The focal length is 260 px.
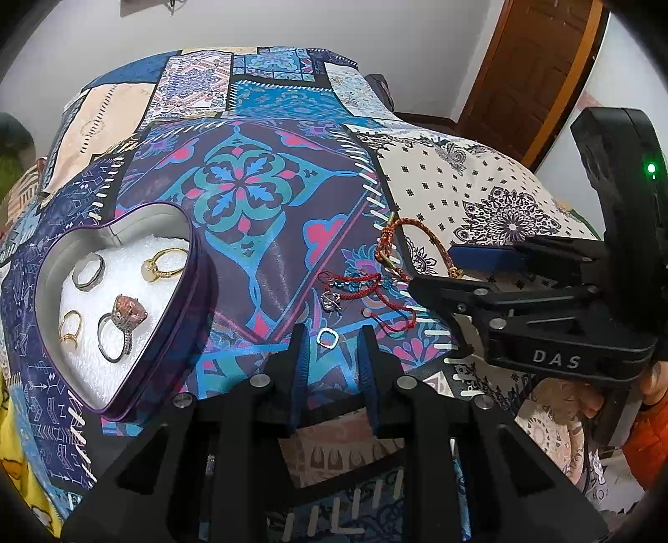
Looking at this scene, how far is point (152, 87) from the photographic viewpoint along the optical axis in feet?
1.07

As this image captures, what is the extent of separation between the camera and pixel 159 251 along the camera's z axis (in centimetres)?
9.7

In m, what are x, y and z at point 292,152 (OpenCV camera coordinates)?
(-0.031, -0.085, 0.171)

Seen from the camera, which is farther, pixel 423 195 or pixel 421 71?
pixel 421 71

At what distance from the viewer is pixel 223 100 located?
370 mm

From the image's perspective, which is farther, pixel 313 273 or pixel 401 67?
pixel 401 67

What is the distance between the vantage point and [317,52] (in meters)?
0.51

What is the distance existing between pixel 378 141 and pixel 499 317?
0.18 metres

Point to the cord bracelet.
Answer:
(367, 288)

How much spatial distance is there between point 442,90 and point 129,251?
7.111 ft

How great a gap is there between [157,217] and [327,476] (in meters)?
0.14

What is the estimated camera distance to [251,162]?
159 millimetres

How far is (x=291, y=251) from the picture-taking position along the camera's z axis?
14.2 centimetres

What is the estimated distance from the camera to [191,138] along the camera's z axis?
165 millimetres

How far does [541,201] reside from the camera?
18.3 cm

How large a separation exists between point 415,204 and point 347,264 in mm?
84

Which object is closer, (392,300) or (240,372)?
(240,372)

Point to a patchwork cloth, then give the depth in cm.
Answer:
(267, 196), 15.0 cm

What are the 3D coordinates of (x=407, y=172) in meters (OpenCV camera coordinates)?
(0.061, -0.082, 0.201)

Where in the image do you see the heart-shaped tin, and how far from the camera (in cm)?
(183, 334), 9.2 cm
